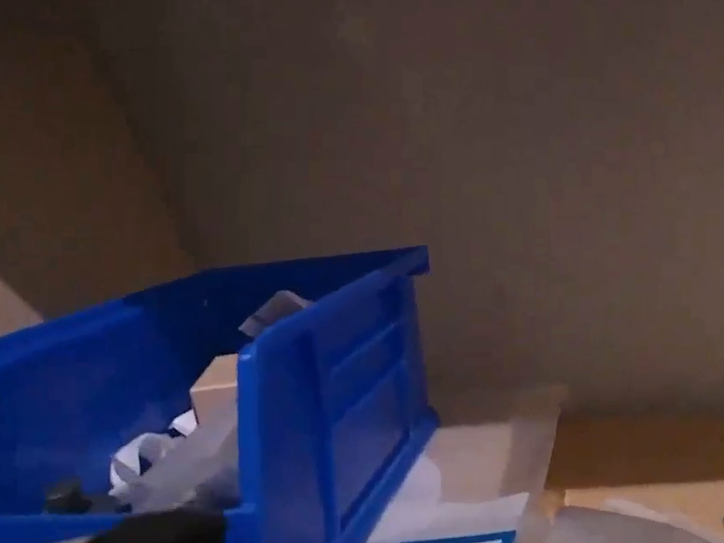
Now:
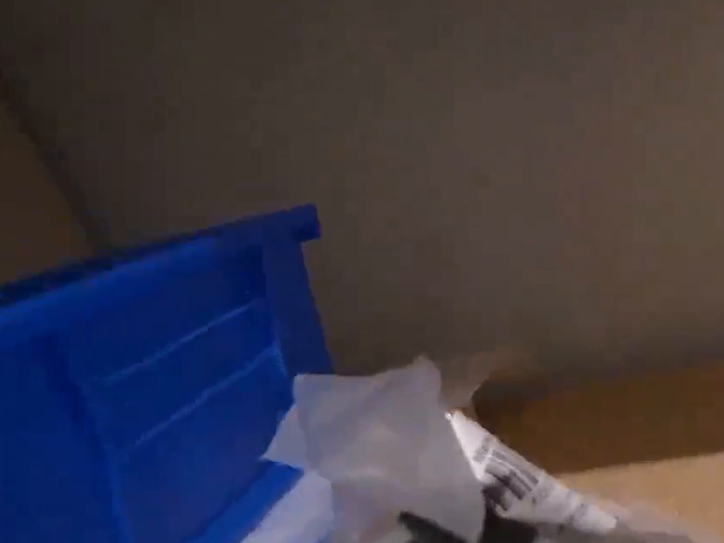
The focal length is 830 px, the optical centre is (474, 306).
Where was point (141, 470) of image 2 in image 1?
[339, 444]
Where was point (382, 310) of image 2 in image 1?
[438, 337]
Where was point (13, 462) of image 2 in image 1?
[291, 425]
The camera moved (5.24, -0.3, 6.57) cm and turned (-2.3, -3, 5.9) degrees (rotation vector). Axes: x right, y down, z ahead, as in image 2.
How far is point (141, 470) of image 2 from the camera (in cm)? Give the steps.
Match in image 1: (339, 444)
Lens distortion: too large to triangulate
Depth ≈ 18.4 cm
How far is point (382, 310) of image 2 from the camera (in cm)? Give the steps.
Match in image 1: (438, 337)
Lens distortion: small
Corrected for the turn = (438, 337) rotated by (2.3, 3, -5.9) degrees = (483, 305)
Parallax in x = 483 - 382 = 101 px
Pixels from centre = 483 - 474 = 9 px
Depth = (focal length * move right - pixels from centre * move ahead) / parallax = (830 * 5.24 - 9 * 6.57) / 101 = (4349.2 - 59.13) / 101 = 4290.07 / 101 = 42.5 cm
